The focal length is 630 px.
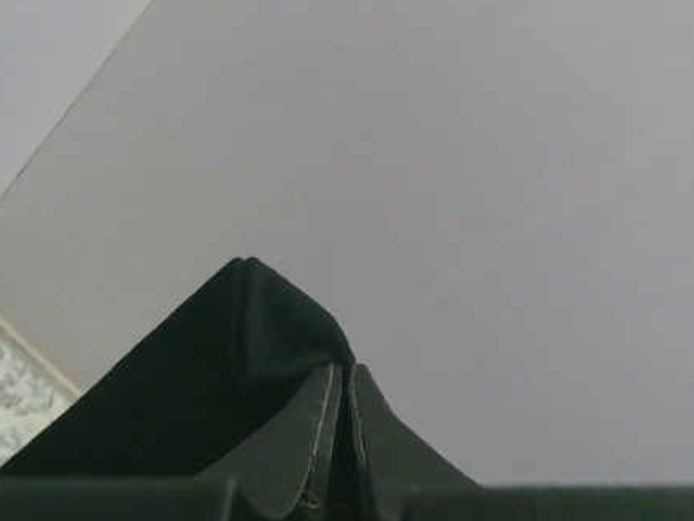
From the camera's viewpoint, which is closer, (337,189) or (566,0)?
(566,0)

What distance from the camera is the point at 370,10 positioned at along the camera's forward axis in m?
0.542

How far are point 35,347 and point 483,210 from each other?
55.9 centimetres

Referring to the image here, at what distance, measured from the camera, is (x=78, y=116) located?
63.2cm

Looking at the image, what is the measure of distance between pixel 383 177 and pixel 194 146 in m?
0.189

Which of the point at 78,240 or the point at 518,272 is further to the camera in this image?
the point at 78,240

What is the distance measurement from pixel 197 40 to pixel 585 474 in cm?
60.0

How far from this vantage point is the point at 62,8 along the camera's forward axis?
45.4 cm

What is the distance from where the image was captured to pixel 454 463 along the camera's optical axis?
70.2 cm

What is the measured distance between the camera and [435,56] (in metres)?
0.546

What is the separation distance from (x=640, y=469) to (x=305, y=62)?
544 mm

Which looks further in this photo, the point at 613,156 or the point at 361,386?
the point at 613,156

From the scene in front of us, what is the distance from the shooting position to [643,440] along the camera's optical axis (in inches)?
25.36

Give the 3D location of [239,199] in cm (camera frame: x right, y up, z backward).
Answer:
(-10.9, 6.1, -63.3)

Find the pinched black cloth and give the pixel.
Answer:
[192, 389]

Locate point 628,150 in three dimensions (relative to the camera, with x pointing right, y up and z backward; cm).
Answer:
(24.4, 9.5, -54.5)

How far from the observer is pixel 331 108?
0.581 m

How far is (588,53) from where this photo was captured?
0.523 metres
